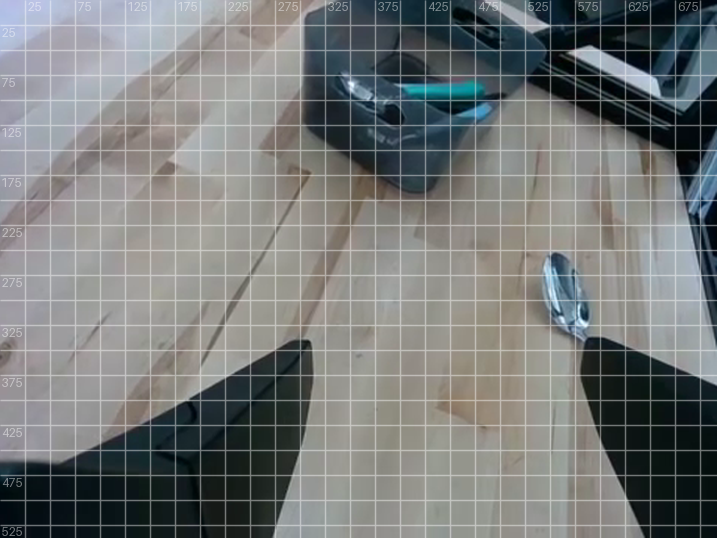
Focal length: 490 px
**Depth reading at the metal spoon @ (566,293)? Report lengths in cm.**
34.8 centimeters

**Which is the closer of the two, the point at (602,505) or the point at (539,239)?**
the point at (602,505)

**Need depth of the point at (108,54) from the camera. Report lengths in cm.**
38.3 centimeters

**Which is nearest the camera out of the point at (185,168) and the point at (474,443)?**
the point at (474,443)

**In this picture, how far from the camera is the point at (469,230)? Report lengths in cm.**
37.7 centimeters

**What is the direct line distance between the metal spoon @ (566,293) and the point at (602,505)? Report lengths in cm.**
14.5 centimeters

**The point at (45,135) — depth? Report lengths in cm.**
32.6 centimeters

